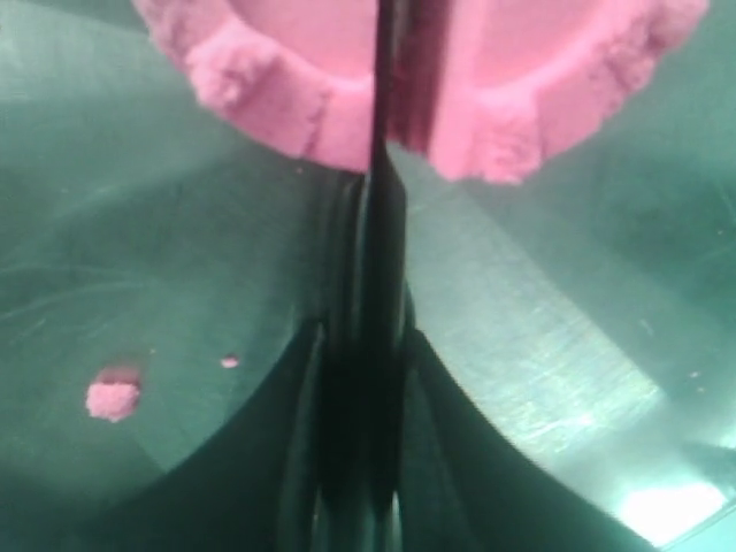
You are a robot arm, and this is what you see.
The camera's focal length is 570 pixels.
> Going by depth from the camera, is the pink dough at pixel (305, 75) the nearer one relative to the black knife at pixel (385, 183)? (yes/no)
yes
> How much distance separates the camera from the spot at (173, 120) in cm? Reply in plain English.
9.2 cm or so.
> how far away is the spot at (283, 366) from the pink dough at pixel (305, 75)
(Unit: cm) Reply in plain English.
It comes to 5.6 cm.
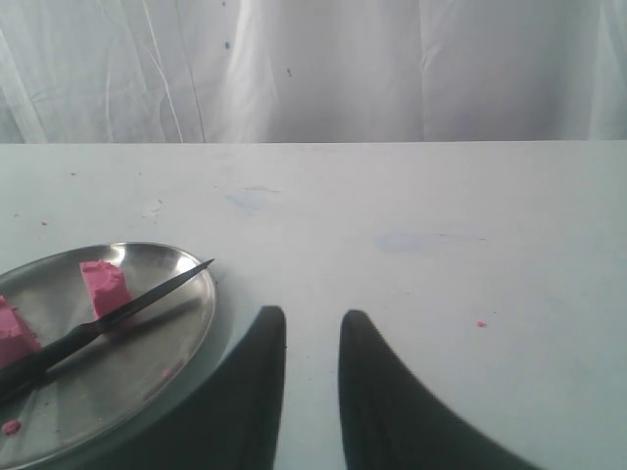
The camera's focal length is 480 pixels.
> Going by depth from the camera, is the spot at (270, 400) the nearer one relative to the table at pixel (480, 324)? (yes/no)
yes
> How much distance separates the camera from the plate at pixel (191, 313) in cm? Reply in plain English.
41.5 cm or so.
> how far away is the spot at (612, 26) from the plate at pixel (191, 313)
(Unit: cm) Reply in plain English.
It comes to 59.1 cm.
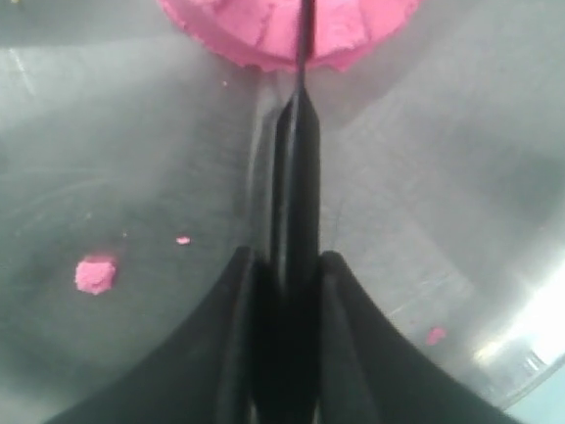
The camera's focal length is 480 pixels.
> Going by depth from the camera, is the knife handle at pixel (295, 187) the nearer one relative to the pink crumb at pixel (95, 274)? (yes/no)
yes
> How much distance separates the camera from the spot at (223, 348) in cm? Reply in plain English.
8.5 cm or so.
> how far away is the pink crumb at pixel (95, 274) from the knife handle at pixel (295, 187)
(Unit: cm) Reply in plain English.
It comes to 6.1 cm.
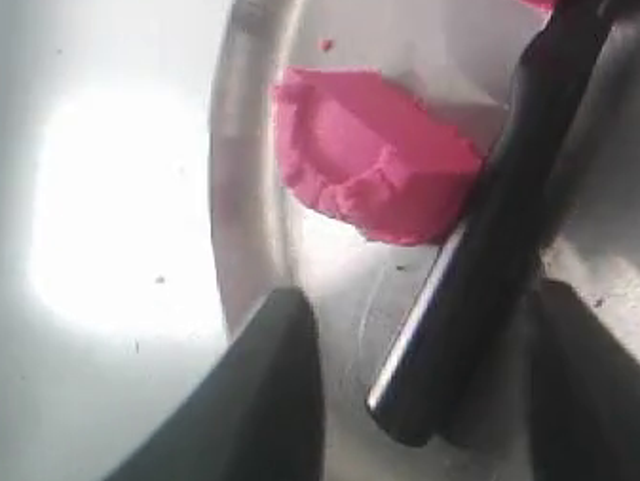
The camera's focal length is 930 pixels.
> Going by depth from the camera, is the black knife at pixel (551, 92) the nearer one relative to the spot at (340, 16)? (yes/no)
yes
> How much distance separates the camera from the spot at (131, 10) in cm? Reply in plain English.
45.1 cm or so.
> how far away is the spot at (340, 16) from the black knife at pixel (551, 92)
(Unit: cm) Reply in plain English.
It comes to 11.0 cm.
